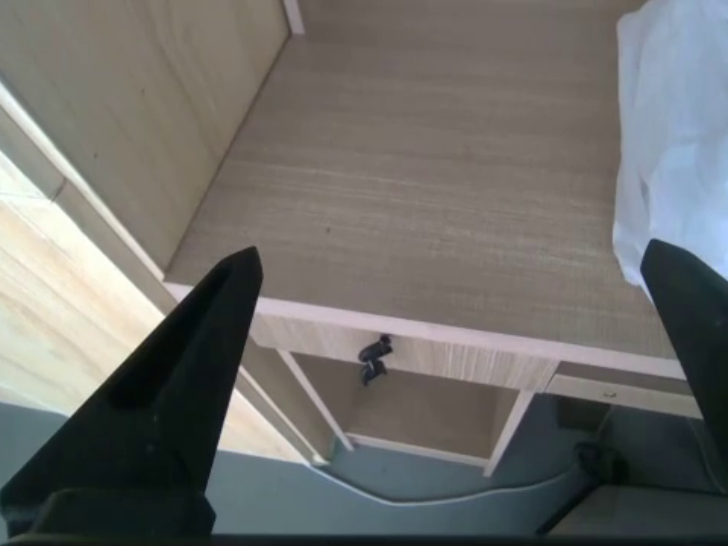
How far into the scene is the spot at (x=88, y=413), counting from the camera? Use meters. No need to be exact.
0.08 meters
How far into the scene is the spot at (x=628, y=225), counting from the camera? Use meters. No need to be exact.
0.35 meters
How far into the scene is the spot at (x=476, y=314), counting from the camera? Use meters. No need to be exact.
0.36 meters
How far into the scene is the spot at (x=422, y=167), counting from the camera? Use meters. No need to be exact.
0.45 meters
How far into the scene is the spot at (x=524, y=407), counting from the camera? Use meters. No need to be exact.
0.58 meters
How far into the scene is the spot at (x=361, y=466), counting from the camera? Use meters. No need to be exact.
1.01 meters
